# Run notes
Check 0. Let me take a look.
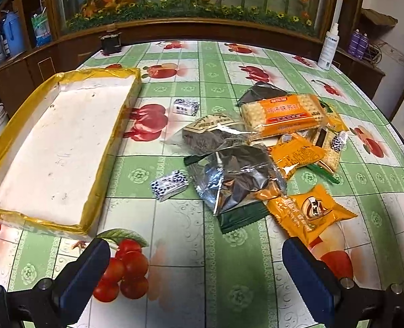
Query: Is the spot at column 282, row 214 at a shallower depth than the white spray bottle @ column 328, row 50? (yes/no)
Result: Yes
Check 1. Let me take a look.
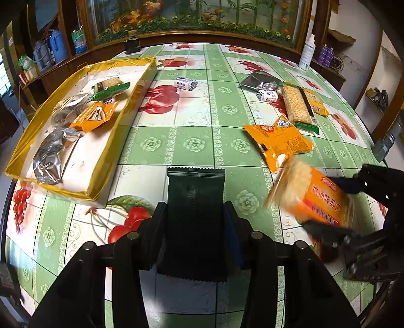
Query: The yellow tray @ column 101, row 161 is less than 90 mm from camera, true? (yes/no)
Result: No
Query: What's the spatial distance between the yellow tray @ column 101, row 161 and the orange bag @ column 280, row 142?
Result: 183 mm
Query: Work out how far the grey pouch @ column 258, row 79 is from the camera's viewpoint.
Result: 235 mm
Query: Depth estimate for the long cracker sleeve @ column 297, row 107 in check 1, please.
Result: 189 mm
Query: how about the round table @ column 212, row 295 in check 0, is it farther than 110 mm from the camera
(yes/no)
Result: Yes
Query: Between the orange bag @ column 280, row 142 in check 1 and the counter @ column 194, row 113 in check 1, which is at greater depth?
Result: The counter
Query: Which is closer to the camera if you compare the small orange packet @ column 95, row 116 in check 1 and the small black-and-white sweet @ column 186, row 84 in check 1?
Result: The small orange packet
